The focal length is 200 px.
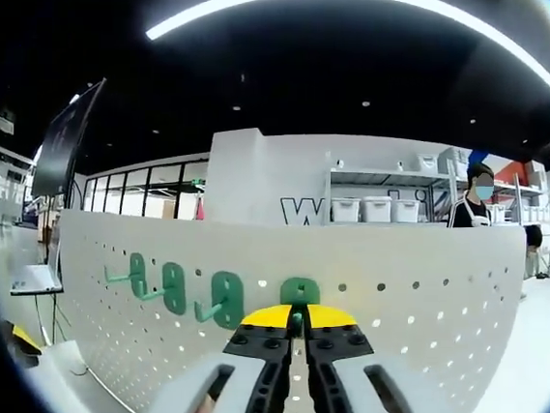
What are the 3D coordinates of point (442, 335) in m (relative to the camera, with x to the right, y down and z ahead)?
(0.121, 0.097, 0.090)

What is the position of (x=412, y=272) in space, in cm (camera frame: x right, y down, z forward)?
(8.8, 4.3, 10.6)

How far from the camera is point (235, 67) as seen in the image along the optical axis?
73.85 inches

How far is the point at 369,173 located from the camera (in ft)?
6.626

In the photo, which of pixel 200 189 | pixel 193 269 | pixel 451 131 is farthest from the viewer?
pixel 200 189

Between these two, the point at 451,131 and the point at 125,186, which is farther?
the point at 125,186

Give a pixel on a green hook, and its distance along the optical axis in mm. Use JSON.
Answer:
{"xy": [302, 290], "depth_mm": 121}

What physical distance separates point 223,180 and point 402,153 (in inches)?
98.96

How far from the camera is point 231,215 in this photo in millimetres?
2634

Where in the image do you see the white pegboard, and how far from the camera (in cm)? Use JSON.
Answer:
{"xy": [381, 290], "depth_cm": 11.0}

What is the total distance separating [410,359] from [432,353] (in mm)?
20

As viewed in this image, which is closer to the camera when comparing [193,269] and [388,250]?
[388,250]

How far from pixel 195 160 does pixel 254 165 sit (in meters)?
1.500

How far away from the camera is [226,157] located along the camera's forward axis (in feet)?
9.224

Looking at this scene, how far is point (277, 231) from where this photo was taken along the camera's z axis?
0.429ft

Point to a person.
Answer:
(477, 203)

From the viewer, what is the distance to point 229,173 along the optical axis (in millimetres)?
2751

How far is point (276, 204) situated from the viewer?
2680mm

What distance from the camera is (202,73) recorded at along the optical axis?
1.945m

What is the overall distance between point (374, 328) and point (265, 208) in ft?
8.556
